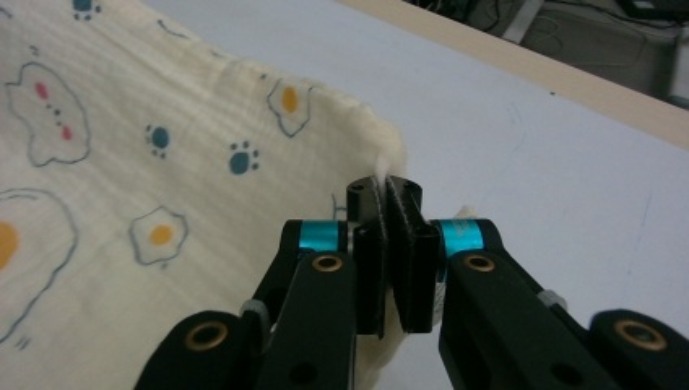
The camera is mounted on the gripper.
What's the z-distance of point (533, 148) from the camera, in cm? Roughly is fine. ~21 cm
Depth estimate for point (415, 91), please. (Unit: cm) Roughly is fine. ~23 cm
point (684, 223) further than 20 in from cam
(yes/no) No
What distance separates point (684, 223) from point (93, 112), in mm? ~307 mm
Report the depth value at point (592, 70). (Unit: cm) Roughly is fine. ~133 cm
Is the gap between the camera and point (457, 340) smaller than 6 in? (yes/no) Yes
